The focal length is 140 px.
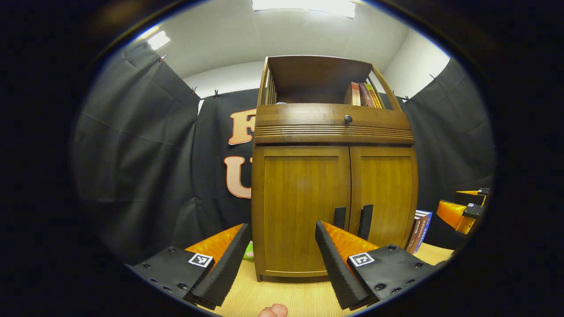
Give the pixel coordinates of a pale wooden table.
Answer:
(282, 295)

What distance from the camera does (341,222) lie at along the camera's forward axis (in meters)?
0.316

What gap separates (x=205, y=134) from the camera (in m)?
1.014

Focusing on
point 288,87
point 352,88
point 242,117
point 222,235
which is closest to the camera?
point 222,235

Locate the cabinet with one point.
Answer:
[335, 176]

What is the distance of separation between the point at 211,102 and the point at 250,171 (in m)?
0.853

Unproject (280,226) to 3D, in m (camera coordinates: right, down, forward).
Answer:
(-0.002, 0.217, 0.371)

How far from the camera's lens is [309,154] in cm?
39.2

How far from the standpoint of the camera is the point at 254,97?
1.056 meters

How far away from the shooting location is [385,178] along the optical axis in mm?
354

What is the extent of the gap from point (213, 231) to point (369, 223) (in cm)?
106.2

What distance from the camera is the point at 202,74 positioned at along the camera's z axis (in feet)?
6.111

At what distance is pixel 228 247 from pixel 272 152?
0.332m

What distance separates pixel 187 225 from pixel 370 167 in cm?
108.5

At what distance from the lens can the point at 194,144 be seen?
951mm

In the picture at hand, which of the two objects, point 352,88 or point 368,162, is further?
point 352,88

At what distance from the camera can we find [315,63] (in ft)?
1.905

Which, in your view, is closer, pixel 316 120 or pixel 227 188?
pixel 316 120

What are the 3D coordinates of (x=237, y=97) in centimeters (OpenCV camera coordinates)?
(-38.0, -63.7, 108.9)
